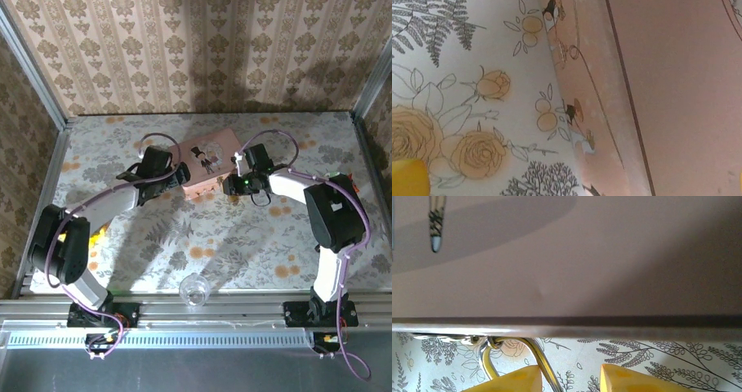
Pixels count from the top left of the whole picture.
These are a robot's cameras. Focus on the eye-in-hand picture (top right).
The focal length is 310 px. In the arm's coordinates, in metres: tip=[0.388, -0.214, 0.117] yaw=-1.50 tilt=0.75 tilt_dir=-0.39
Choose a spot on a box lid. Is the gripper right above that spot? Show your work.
Box lid: at (695, 26)
Going straight down, the gripper lands at: (519, 149)
Error right in the picture ~ 0.056 m
Error up in the picture ~ 0.054 m
Picture right, in the arm's axes = (cos(yaw), sin(yaw)) = (cos(-1.50), sin(-1.50)) = (0.071, -0.997)
Picture up, in the arm's axes = (-sin(yaw), cos(yaw)) = (0.997, 0.071)
Move = error right * picture right + error up * picture up = 0.056 * (0.071, -0.997) + 0.054 * (0.997, 0.071) = (0.058, -0.052) m
Target = tip + move = (0.388, -0.214) + (0.058, -0.052) = (0.446, -0.266) m
Distance to move = sqrt(0.058**2 + (-0.052)**2) = 0.078 m
Lined up (within 0.02 m)? 0.078 >= 0.02, so no
